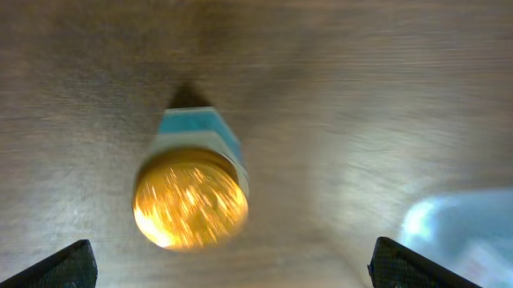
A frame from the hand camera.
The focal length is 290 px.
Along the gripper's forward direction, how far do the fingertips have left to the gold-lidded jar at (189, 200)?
10 mm.
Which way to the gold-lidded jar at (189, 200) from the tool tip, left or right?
Left.
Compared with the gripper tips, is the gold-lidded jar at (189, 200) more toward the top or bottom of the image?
Top.
